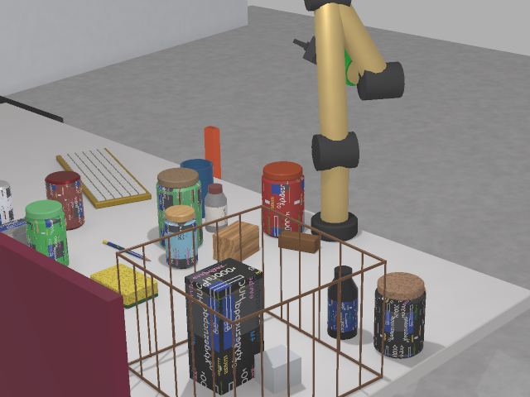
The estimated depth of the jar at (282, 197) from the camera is two hundred two centimetres.
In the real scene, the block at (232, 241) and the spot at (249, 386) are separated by forty-three centimetres, point to point.
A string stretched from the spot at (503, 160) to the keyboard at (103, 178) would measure two hundred sixty-eight centimetres.
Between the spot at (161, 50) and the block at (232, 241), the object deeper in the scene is the spot at (161, 50).
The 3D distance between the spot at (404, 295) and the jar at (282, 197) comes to fifty-one centimetres.
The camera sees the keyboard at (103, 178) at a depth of two hundred thirty-five centimetres.
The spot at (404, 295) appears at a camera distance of one hundred fifty-seven centimetres.
